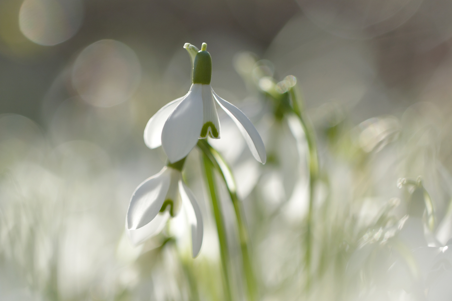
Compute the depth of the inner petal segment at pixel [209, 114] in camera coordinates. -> 9.5 cm
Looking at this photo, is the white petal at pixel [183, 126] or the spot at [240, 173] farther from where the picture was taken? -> the spot at [240, 173]
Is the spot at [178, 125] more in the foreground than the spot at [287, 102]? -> yes
